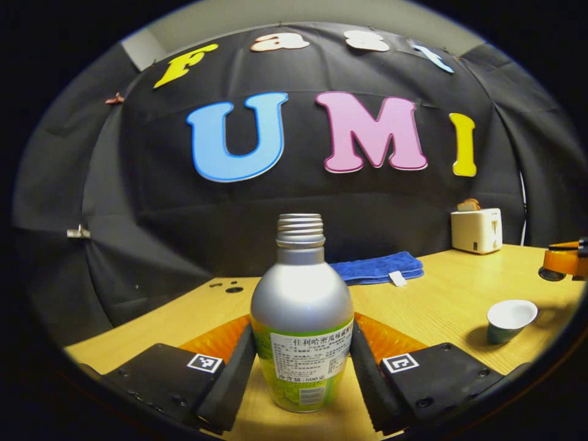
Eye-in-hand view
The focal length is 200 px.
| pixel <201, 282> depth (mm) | 604 |
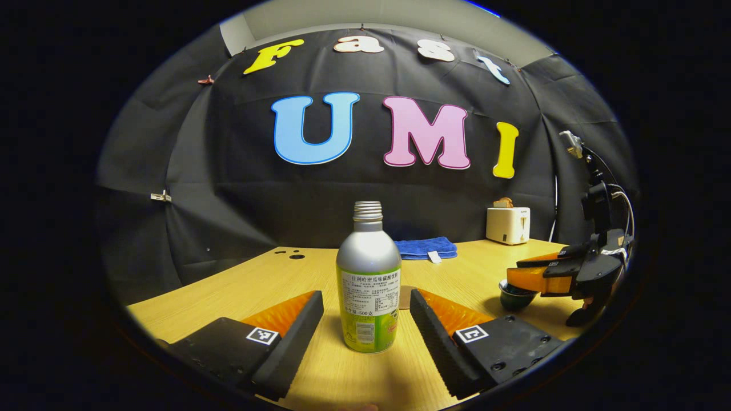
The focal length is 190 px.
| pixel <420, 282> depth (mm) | 376 |
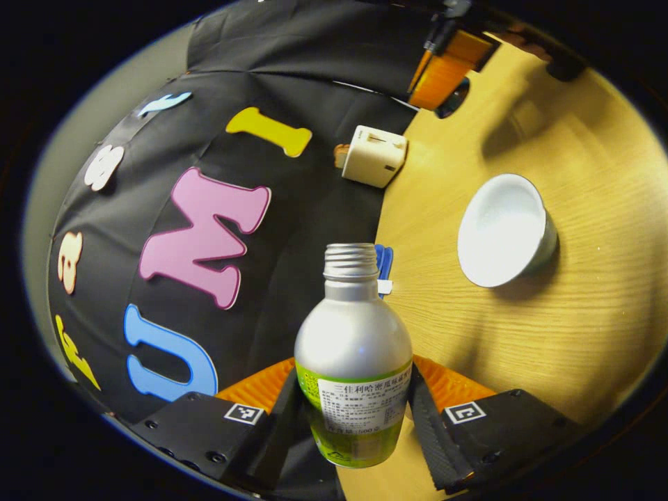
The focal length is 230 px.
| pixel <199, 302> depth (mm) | 467 |
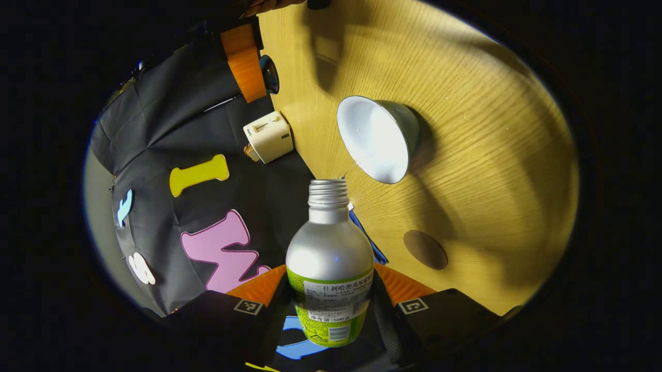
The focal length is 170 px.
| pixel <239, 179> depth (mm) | 595 |
